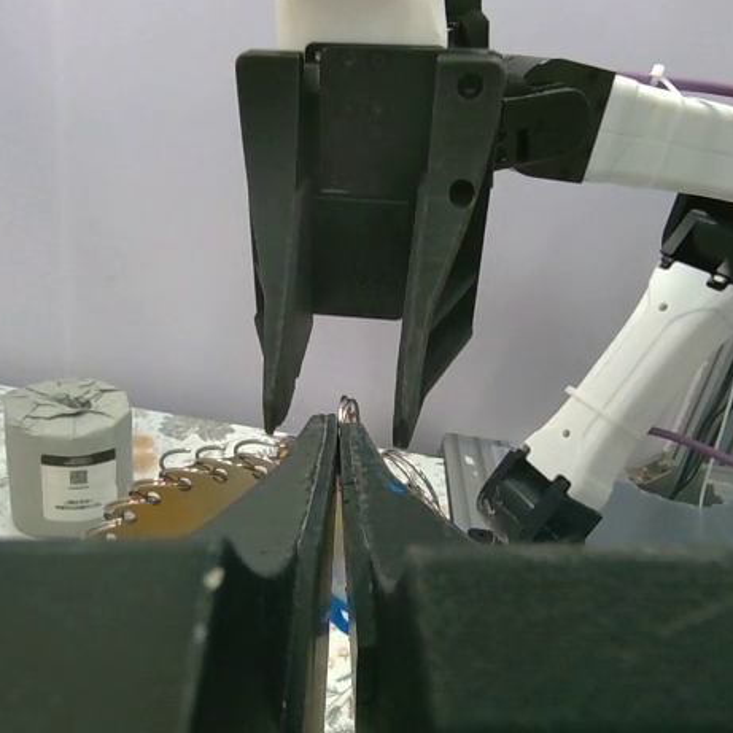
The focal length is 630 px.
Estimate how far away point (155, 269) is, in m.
0.755
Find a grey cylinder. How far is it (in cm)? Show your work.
Location: (67, 426)
Edge pixels: (7, 461), (130, 454)
Size in the image = √((130 - 7)² + (461 - 454)²) = 123 px
True size ≈ 10.2 cm
Distance from the camera = focal length × true size / size in the image = 630 × 10.2 / 123 = 52.2 cm
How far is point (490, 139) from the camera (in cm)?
19.5
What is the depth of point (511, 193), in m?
0.698
